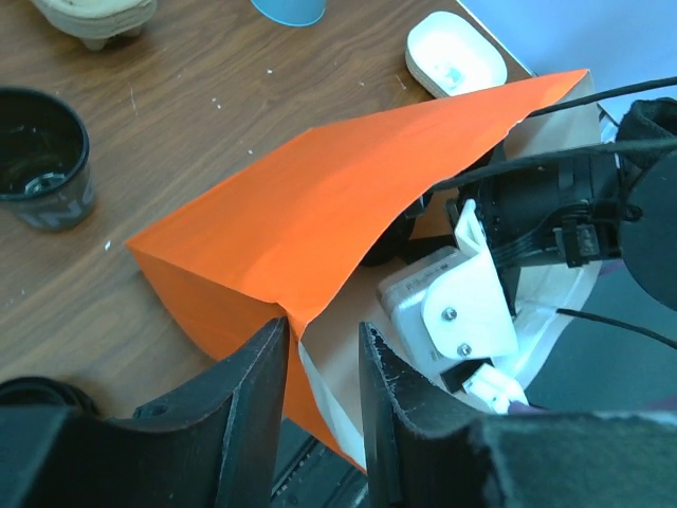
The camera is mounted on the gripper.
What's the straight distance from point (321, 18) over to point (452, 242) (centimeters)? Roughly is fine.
42cm.

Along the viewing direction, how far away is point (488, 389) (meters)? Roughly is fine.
0.16m.

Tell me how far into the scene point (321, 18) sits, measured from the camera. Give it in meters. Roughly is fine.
0.55m.

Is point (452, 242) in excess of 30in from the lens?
No.

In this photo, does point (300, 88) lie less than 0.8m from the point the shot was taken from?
Yes.

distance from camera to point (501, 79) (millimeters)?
594mm.

